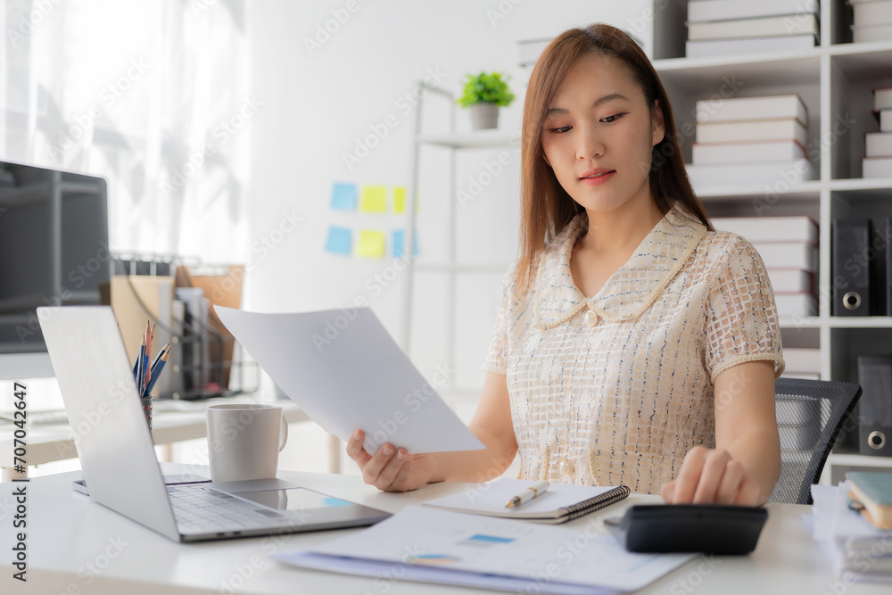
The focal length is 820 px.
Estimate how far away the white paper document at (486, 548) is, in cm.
63.6
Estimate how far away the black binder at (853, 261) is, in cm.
193.8
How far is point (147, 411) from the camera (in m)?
1.04
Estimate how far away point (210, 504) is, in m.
0.76
